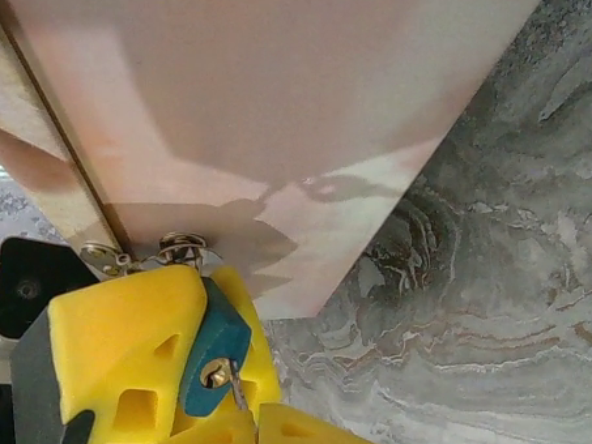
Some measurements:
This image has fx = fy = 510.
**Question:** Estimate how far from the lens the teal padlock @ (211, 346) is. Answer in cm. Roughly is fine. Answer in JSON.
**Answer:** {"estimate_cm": 11}

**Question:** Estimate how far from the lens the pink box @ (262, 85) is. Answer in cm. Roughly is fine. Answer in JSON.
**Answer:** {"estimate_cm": 8}

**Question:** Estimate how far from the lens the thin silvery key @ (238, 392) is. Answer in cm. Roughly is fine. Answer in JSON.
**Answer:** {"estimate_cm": 12}

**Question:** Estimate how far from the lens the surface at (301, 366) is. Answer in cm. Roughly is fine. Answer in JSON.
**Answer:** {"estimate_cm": 32}

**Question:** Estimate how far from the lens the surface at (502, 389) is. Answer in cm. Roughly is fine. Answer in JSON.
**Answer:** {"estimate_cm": 17}

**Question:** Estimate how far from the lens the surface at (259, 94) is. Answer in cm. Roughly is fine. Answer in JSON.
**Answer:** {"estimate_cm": 8}

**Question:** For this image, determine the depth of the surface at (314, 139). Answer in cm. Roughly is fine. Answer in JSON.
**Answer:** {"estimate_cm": 10}

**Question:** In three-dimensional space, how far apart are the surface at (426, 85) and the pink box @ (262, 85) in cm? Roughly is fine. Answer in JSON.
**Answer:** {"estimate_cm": 3}

